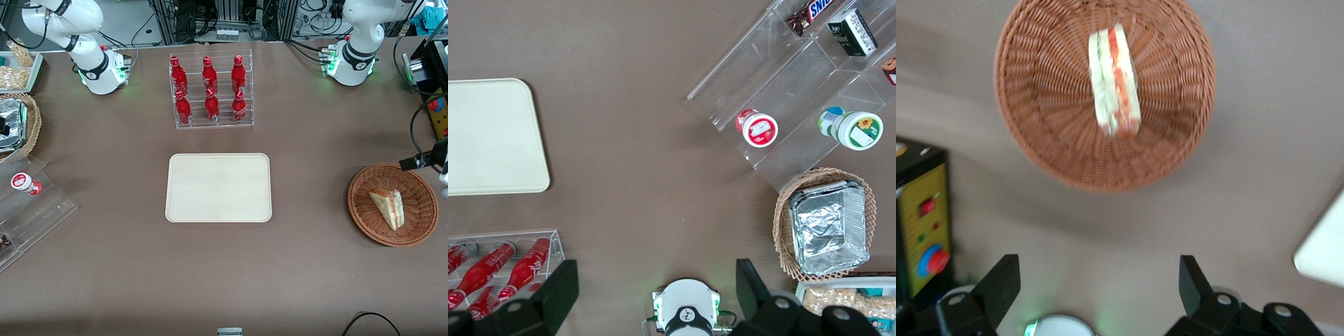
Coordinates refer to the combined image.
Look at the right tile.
> how far is it pixel (1283, 29) to the sandwich at (1113, 80)
Report lengths in mm.
Just about 237 millimetres.
> Report the depth value at the yellow control box at (925, 224). Report lengths in mm.
It's roughly 460 millimetres from the lens.
> Range to the sandwich at (1113, 80), in mm?
About 313 millimetres.
> please estimate depth for pixel (1019, 244)
Report lengths in mm.
Roughly 555 millimetres.
> Please give distance of the tray at (1326, 245) from pixel (957, 308). Report lengths in mm.
Straight line: 574 millimetres.
> Taking depth into account, what's the distance between the basket at (1035, 104) and the yellow control box at (925, 224), in mm?
284 millimetres or so.
> Is the basket at (1035, 104) nearer the camera than the tray at (1326, 245), or is it the reverse?
That would be the basket.
> Camera distance of pixel (1206, 269), in mm?
That's 532 millimetres.
